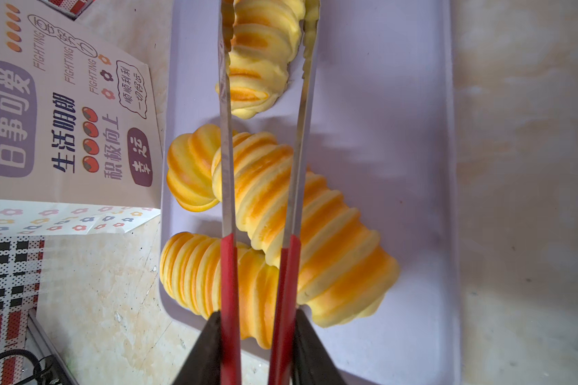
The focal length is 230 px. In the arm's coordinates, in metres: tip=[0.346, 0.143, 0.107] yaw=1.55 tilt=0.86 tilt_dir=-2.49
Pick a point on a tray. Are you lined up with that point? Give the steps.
Tray: pixel (381, 151)
Spot straight below the gripper: (299, 306)
Error right in the image ≈ 0.043 m
Error up in the image ≈ 0.088 m
Image right, in the arm's axes = (cos(yaw), sin(yaw)) = (cos(1.55), sin(1.55)) = (0.021, 1.000)
Image up, in the arm's axes = (-sin(yaw), cos(yaw)) = (-1.000, 0.021)
Move = error right * image right + error up * image up = 0.043 * (0.021, 1.000) + 0.088 * (-1.000, 0.021) = (-0.087, 0.045) m
Target = tip + move = (0.346, 0.143) + (-0.087, 0.045) = (0.259, 0.188) m
Distance to move = sqrt((-0.087)^2 + 0.045^2) = 0.098 m
Lined up (within 0.02 m)? 0.098 >= 0.02, so no
